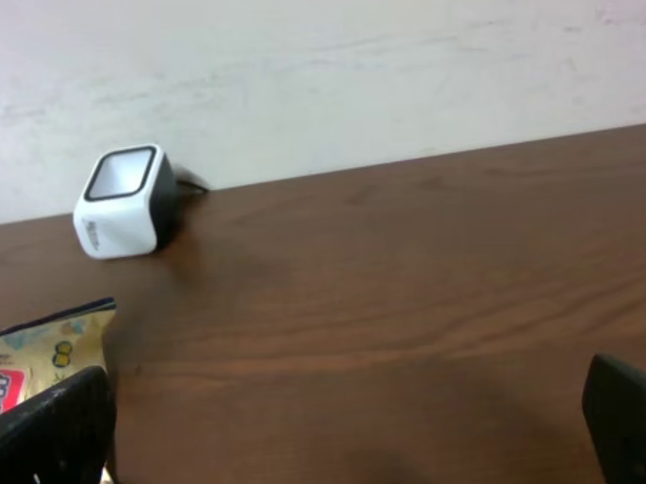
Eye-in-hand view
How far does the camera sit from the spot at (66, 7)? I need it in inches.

Estimated at 20.4 inches.

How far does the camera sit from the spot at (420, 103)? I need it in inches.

Estimated at 22.0 inches.

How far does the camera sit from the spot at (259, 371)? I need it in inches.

Estimated at 13.1 inches.

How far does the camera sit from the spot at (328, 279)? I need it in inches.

Estimated at 16.1 inches.

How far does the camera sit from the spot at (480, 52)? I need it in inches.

Estimated at 20.7 inches.

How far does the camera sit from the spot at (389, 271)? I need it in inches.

Estimated at 15.8 inches.

